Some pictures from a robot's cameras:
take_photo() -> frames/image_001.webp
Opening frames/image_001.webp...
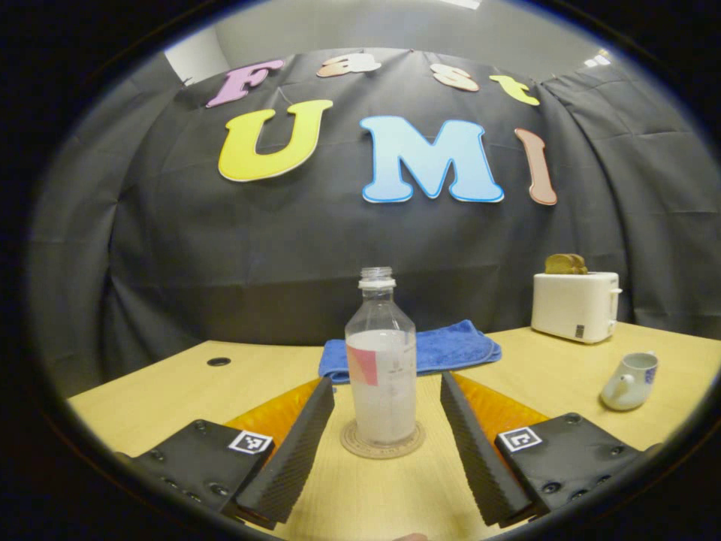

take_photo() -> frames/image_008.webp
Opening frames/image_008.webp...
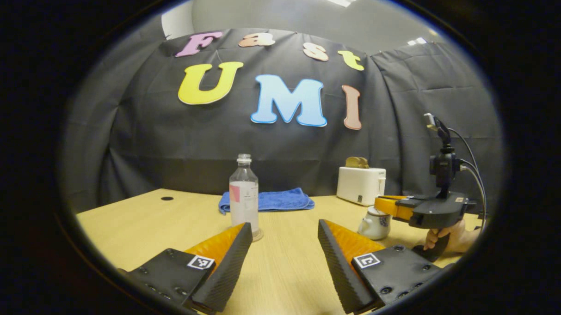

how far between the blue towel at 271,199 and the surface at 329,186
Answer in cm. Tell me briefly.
Just about 33.9 centimetres.
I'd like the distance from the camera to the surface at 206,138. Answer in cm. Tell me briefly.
The surface at 206,138 sits about 60.7 centimetres away.
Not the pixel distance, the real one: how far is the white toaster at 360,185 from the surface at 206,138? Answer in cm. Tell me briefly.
70.5 centimetres or so.
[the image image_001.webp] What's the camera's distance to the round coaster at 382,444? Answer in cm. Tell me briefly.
The round coaster at 382,444 sits about 19.4 centimetres away.
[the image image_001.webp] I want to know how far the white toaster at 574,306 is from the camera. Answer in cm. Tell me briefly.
Somewhere near 36.4 centimetres.
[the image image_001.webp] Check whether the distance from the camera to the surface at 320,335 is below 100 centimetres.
yes
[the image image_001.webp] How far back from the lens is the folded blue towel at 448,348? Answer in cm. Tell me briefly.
43.4 centimetres or so.
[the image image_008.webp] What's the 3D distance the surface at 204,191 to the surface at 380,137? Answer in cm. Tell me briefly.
108.7 centimetres or so.
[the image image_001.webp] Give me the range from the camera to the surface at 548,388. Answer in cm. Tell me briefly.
Estimated at 23.3 centimetres.
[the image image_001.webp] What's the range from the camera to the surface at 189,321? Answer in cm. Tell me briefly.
I'd estimate 57.0 centimetres.
